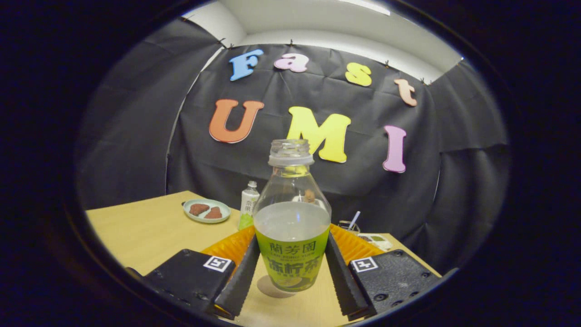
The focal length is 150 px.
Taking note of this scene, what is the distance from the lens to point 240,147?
2.346 feet

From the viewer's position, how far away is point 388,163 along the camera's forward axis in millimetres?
676

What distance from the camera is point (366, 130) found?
2.360 feet

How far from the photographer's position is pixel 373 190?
26.79 inches

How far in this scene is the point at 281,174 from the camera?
0.10 m

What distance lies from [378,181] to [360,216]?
23.0cm

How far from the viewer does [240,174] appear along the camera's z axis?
0.71 metres

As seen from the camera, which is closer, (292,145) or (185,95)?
(292,145)

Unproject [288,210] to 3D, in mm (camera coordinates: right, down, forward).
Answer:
(-4, 35, 96)

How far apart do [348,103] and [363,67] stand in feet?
1.53

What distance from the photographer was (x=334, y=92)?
750mm

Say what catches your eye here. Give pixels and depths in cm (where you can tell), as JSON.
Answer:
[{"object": "pale plate", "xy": [206, 211], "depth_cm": 51.4}, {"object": "table", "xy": [140, 231]}, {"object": "small clear container", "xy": [346, 224]}, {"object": "smaller white bottle", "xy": [248, 204], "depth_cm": 46.4}, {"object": "flat tray", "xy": [374, 240], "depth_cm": 49.2}]

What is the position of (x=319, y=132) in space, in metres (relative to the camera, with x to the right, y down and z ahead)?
(0.130, -0.202, 0.732)

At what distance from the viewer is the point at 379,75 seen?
0.74 m

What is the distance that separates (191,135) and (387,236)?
4.169 feet

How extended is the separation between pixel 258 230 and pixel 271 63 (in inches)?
42.89

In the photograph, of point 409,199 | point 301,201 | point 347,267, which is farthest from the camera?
point 409,199

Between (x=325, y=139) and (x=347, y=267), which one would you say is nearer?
(x=347, y=267)
